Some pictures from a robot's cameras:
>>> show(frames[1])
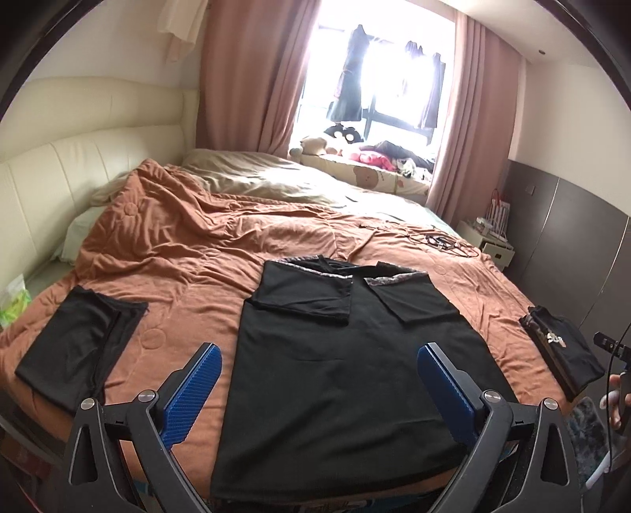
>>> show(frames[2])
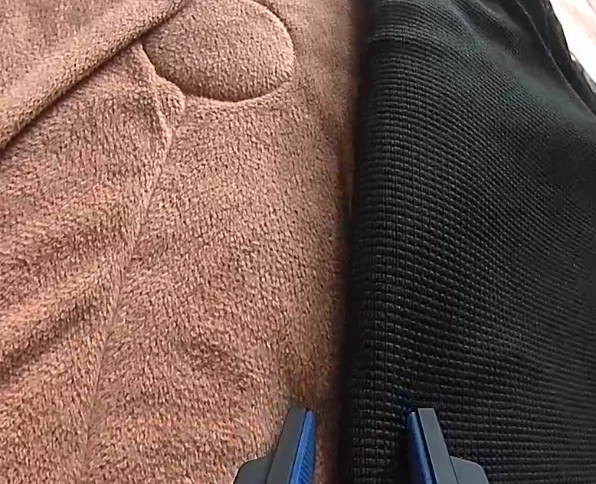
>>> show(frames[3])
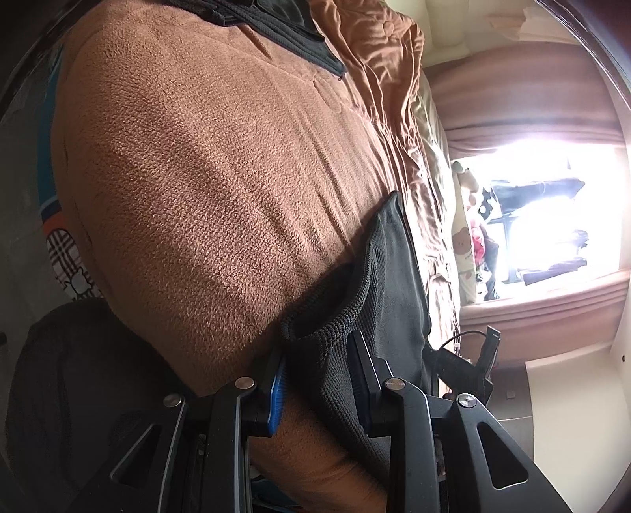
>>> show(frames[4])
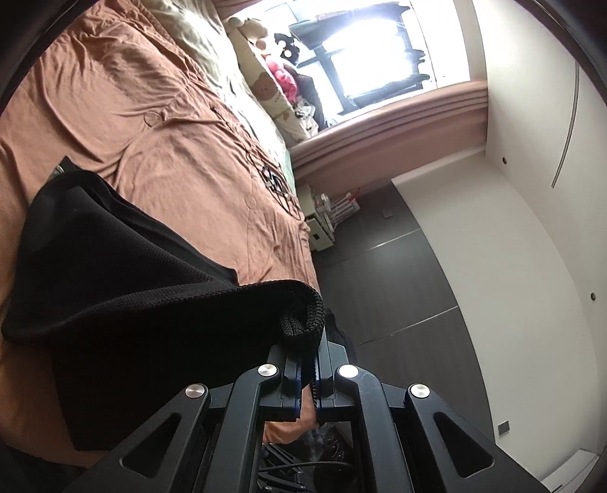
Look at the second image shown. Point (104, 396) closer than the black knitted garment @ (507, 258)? yes
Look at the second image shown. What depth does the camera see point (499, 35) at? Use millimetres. ~205 mm
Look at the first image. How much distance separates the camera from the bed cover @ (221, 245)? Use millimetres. ~716 mm
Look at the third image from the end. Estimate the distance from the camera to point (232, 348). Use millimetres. ~117 mm
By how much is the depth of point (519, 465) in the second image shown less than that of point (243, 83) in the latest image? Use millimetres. 865 mm
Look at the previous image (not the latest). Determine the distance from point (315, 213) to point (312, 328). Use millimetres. ~73 mm
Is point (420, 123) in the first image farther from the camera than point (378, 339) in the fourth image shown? yes
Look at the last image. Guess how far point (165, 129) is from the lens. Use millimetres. ~381 mm
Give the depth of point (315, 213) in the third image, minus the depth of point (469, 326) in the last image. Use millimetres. -1148 mm
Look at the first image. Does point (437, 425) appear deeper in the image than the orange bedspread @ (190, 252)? no
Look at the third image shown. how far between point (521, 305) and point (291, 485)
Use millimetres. ~2006 mm
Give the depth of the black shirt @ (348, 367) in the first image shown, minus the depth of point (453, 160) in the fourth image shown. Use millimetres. -1450 mm
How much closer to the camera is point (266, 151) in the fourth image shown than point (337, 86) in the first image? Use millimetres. 589 mm
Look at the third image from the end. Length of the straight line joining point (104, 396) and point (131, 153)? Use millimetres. ~65 mm
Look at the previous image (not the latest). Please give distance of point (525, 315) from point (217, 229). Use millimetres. ~2118 mm
